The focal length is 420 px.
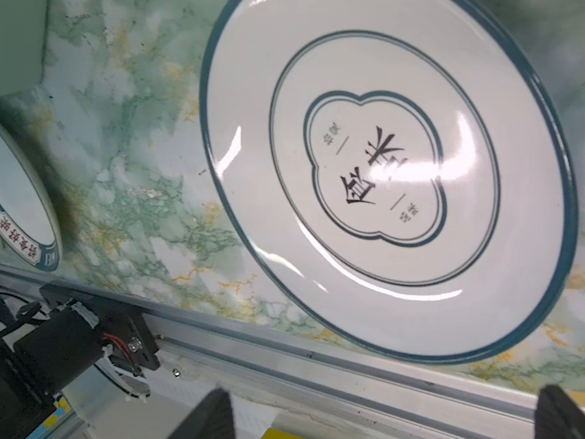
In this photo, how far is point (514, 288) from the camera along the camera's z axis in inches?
6.24

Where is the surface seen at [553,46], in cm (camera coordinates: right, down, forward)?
(8.5, -5.2, 12.0)

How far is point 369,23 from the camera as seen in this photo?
151 mm

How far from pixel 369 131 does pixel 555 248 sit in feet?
0.279

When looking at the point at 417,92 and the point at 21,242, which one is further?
the point at 21,242

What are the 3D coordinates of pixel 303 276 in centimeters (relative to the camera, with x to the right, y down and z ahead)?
(0.9, 2.8, 23.8)

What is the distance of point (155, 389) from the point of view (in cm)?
49.0

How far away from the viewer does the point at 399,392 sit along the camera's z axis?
0.829 ft

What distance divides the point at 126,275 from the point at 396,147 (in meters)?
0.299

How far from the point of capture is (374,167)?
18.5 cm

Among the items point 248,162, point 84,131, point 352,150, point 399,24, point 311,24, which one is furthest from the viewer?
point 84,131

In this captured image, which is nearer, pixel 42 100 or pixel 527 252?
pixel 527 252

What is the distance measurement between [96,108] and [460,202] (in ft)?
0.826

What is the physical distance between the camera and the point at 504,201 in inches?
5.91

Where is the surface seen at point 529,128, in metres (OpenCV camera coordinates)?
(0.078, -0.028, 0.126)

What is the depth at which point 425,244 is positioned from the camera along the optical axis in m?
0.187

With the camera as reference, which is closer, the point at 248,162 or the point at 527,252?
the point at 527,252

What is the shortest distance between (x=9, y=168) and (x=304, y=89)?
1.188 feet

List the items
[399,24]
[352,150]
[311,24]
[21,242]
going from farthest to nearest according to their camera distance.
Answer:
[21,242] → [352,150] → [311,24] → [399,24]

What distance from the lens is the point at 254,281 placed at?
28.9cm

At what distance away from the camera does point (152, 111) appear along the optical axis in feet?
0.890

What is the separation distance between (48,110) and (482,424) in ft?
1.159

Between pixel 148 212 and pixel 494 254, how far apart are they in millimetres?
246
